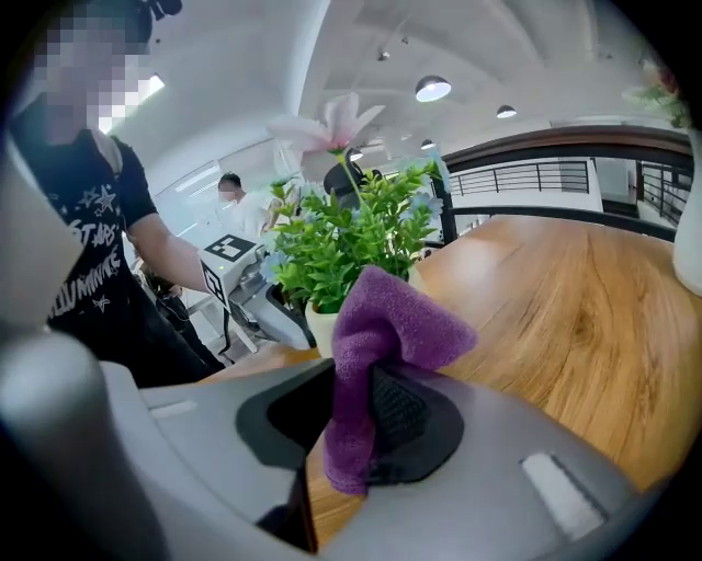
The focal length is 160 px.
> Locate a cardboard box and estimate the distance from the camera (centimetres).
not found
> Checking: how far is the point at [372, 144] from my camera right now, in centimetres? Leave out the unit.
407.4
> Check whether the distance from the camera to the purple cloth is below 24 centimeters.
yes
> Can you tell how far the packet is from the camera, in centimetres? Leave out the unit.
not in the image
